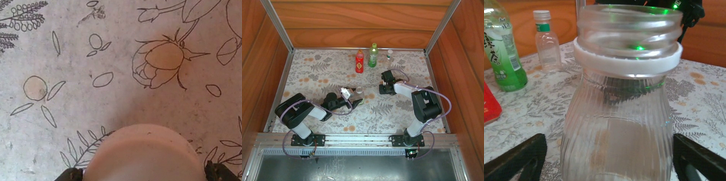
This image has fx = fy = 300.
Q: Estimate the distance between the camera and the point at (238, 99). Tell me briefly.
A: 10.3 cm, roughly.
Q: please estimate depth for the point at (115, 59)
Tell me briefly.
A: Somewhere near 10.7 cm.
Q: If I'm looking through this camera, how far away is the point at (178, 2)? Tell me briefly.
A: Close to 10.2 cm.
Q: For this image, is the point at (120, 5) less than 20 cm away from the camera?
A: Yes
